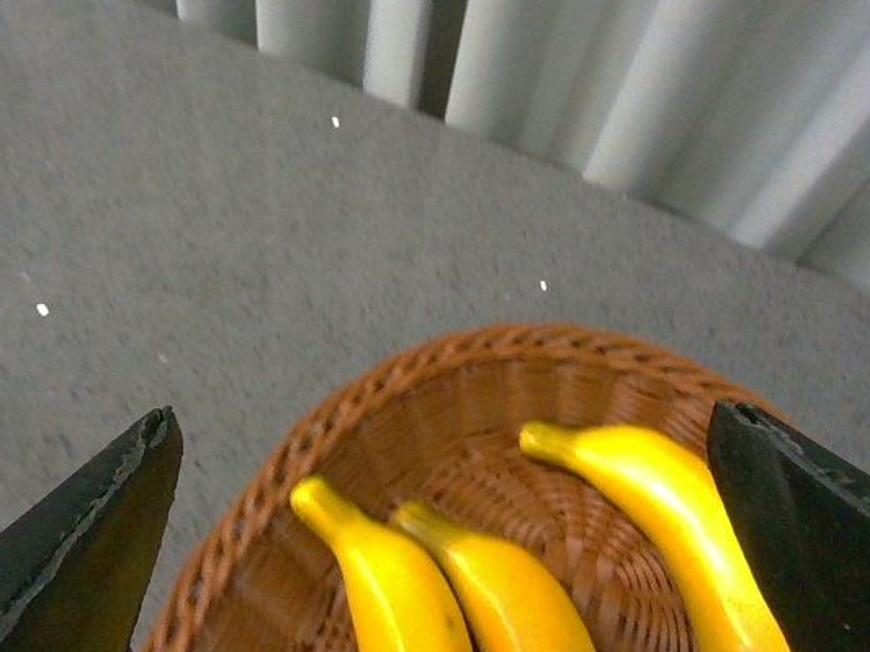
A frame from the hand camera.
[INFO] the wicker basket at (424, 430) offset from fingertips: 1 inch to the right / 5 inches down / 6 inches forward
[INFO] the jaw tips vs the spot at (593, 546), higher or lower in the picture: higher
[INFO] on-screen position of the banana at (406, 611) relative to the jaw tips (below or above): below
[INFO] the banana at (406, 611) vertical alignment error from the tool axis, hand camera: 6 inches down
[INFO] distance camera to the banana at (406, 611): 9 inches
